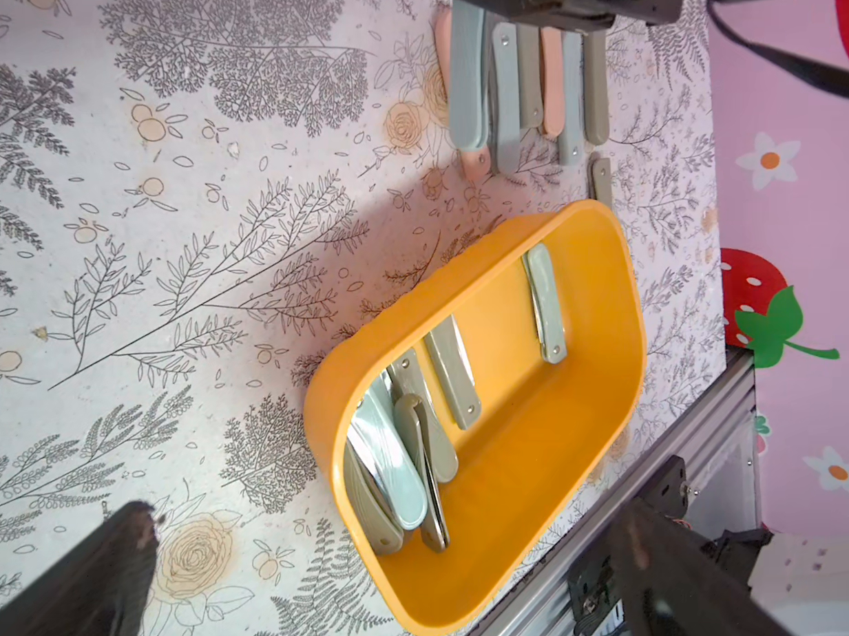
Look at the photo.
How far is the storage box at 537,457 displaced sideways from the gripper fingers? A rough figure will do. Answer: 10 centimetres to the right.
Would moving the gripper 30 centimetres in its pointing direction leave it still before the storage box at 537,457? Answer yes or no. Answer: No.
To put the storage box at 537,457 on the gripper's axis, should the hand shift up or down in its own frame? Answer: Down.
